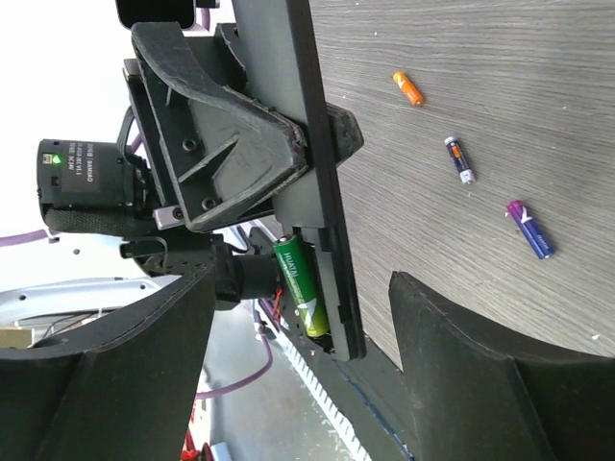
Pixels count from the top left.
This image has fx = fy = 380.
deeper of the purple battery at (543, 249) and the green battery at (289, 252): The purple battery.
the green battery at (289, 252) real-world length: 4.3 centimetres.
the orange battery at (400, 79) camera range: 34.8 centimetres.
